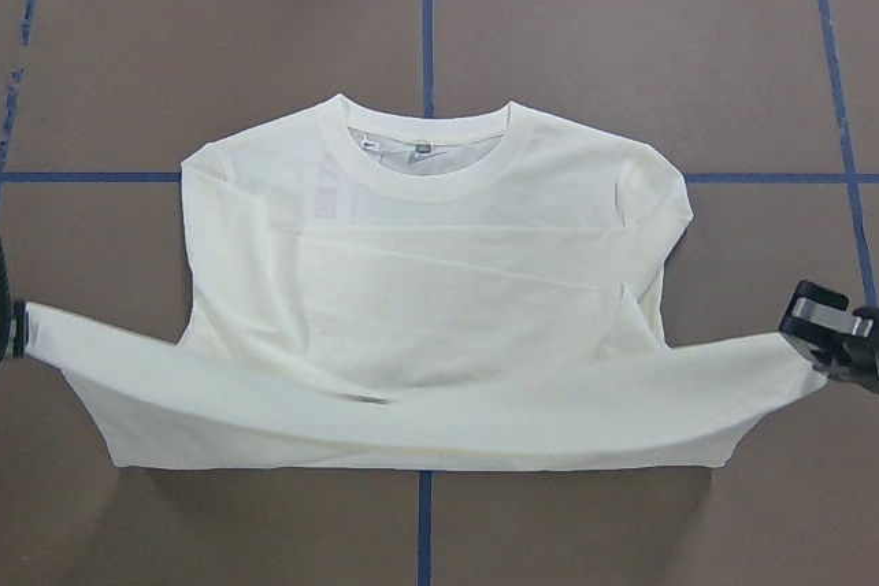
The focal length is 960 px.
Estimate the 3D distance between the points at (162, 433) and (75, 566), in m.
0.16
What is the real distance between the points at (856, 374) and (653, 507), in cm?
36.4
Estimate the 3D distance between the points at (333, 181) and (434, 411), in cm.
32.4
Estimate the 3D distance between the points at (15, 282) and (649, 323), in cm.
56.3
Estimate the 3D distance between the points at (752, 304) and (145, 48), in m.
0.63
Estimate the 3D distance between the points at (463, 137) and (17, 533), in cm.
51.7
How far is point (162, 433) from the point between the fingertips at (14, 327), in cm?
19.1
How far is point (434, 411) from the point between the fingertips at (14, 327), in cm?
26.4
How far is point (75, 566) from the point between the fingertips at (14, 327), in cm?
31.3
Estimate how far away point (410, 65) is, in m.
0.94
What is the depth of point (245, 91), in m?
0.93
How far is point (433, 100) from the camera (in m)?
0.93
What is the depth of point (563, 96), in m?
0.93
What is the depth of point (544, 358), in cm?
82.7
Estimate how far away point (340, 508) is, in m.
0.79
